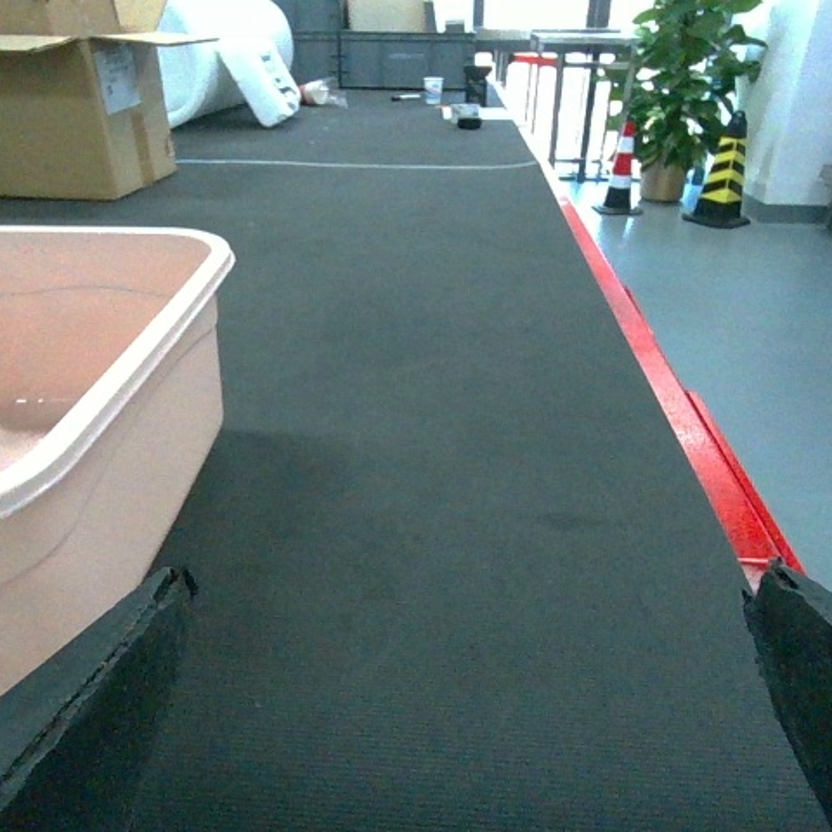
Say the depth of the box at (47, 467). (in metres) 0.248 m
To grab the box at (47, 467), do I steer left or right? left
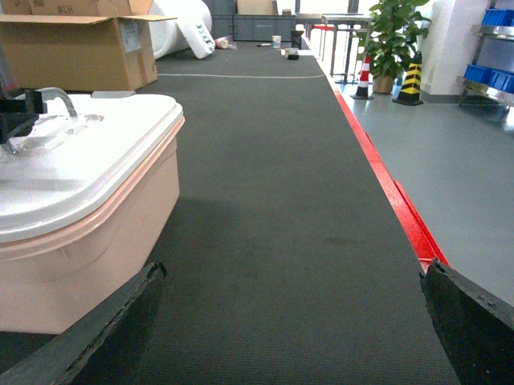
Say the depth of the box at (105, 241). (in metres) 0.281 m
To grab the box at (105, 241), do I steer left or right? left
